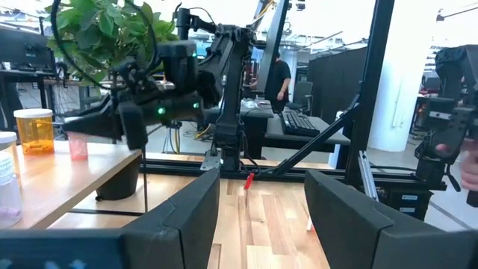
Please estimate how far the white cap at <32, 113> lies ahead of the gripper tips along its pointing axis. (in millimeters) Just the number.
253

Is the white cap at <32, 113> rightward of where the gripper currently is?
No.

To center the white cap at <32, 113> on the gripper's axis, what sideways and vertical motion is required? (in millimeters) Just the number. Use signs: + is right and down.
(-325, 34)

